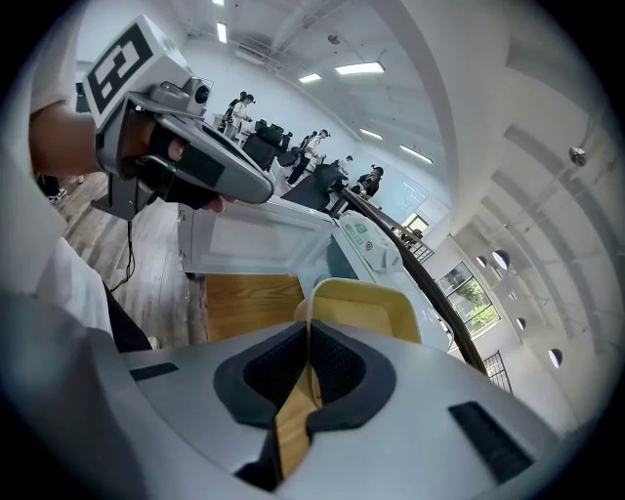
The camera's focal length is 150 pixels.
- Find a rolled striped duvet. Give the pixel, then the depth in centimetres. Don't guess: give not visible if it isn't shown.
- not visible
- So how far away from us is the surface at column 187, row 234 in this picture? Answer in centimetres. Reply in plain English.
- I'd estimate 25.2 centimetres.
